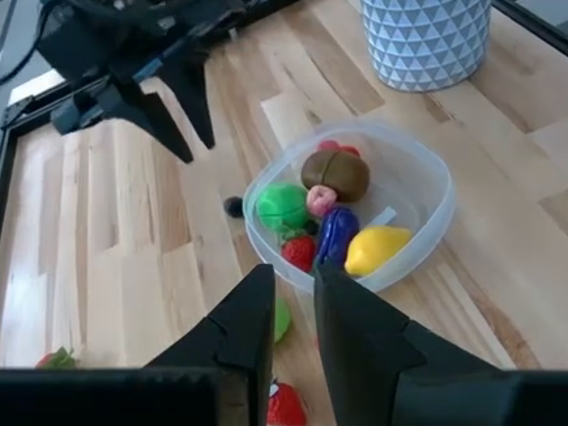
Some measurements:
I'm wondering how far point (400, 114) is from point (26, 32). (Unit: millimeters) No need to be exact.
3897
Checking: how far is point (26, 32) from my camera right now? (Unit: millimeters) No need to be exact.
3348
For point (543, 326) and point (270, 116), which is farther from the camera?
point (270, 116)
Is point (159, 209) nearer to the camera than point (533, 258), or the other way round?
point (533, 258)
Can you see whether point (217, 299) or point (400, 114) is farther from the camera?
point (400, 114)
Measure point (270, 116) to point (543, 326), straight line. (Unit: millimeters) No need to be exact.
368
